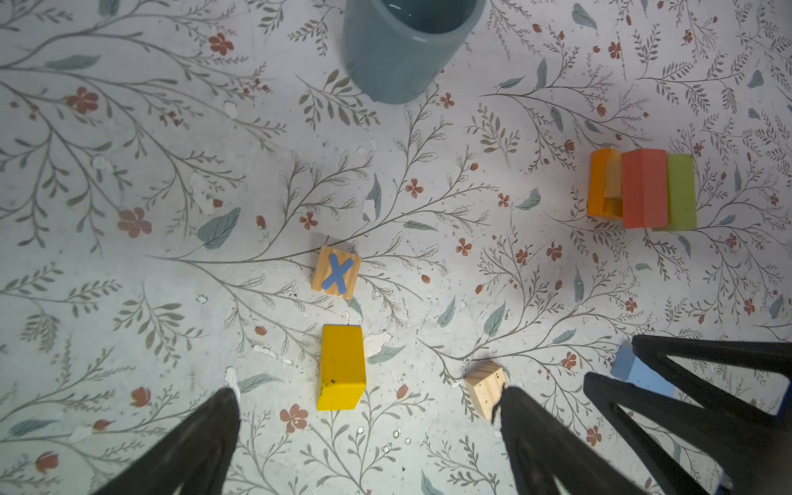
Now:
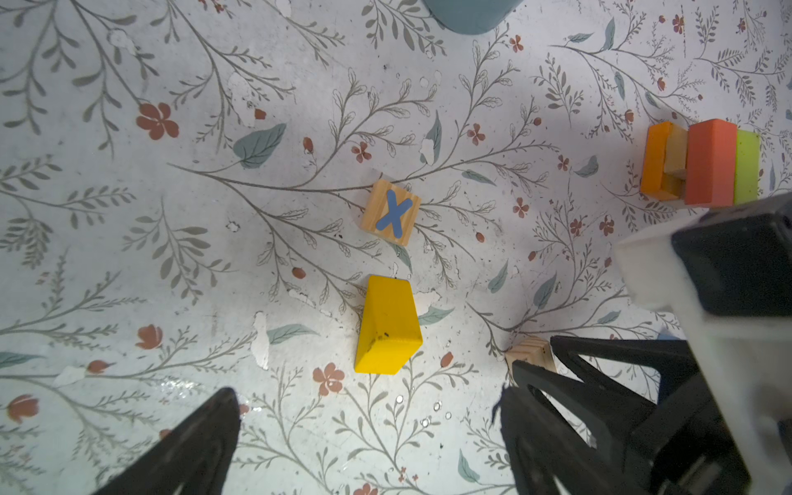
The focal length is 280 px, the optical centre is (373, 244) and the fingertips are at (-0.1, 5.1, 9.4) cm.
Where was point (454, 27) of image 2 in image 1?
[385, 98]
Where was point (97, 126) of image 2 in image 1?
[88, 234]
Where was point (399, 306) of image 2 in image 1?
[347, 352]
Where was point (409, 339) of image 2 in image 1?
[353, 383]
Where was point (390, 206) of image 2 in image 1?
[333, 268]
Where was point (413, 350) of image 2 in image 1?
[362, 389]
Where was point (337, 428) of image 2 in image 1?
[305, 460]
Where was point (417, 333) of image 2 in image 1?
[362, 377]
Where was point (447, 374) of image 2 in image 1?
[404, 404]
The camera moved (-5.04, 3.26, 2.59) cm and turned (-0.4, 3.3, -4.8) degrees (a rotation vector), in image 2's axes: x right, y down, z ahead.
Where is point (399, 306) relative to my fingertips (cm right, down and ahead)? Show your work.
Match in image 1: (347, 352)
Lens distortion: small
Without the rotation = (347, 352) rotated by (0.4, -3.3, 4.8) degrees = (322, 347)
Shift in x = 322 - 399 = -77 px
Pixels from centre = 322 - 373 = -51 px
Depth = (focal length × move right - pixels from centre × move ahead) / shift = (280 × (-5.04) - (-51) × 2.59) / (-77) = (-1411.2 - (-132.09)) / (-77) = -1279.11 / (-77) = 16.6 cm
Right of the camera ≈ 1.6 cm
Down from the camera ≈ 3.4 cm
From the fingertips = (right, down, depth) - fingertips = (1.6, 3.4, 16.6) - (-0.1, 5.1, 9.4) = (1.7, -1.7, 7.2) cm
Between the fingers? no
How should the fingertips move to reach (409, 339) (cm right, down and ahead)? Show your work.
Match in image 1: (353, 383)
Lens distortion: small
Without the rotation = (353, 383) rotated by (0.4, -3.3, 4.8) degrees = (325, 379)
Shift in x = 325 - 409 = -84 px
Pixels from centre = 325 - 373 = -48 px
Depth = (focal length × move right - pixels from centre × move ahead) / shift = (280 × (-5.04) - (-48) × 2.59) / (-84) = (-1411.2 - (-124.32)) / (-84) = -1286.88 / (-84) = 15.3 cm
Right of the camera ≈ 2.0 cm
Down from the camera ≈ 4.9 cm
From the fingertips = (right, down, depth) - fingertips = (2.0, 4.9, 15.3) - (-0.1, 5.1, 9.4) = (2.1, -0.2, 5.9) cm
Between the fingers? no
